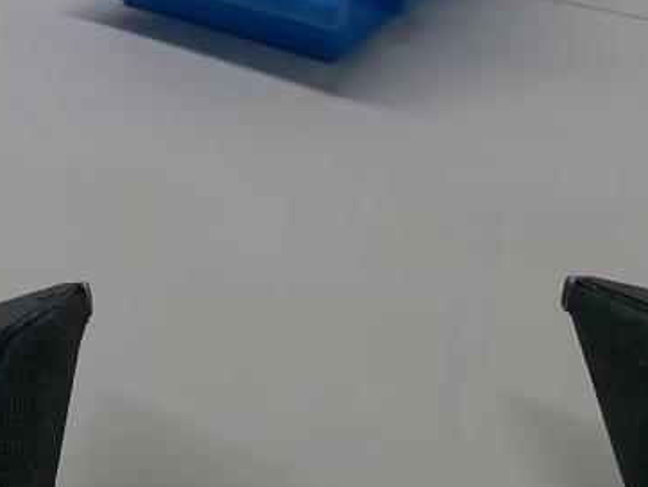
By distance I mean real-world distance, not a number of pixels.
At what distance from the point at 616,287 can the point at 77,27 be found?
21.7cm

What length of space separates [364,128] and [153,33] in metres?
0.094

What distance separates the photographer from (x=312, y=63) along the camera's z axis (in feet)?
0.786

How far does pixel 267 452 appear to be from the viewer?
119mm

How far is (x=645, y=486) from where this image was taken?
8.6 centimetres

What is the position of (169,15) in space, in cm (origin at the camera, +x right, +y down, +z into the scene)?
(-5.8, -8.6, 26.0)

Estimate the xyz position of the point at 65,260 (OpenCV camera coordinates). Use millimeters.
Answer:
(-58, 4, 154)

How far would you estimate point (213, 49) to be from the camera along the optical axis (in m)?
0.244

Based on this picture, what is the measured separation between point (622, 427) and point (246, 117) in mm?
148

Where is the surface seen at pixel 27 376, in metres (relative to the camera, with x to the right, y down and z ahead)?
(-0.033, 0.015, 0.075)

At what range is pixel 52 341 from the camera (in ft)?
0.278

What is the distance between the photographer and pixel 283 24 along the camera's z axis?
0.235 metres

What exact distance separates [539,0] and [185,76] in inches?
6.09

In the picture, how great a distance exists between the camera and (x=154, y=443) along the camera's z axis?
11.1cm

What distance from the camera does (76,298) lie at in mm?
95

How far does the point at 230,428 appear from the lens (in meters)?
0.119

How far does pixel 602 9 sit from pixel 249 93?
15.9 centimetres
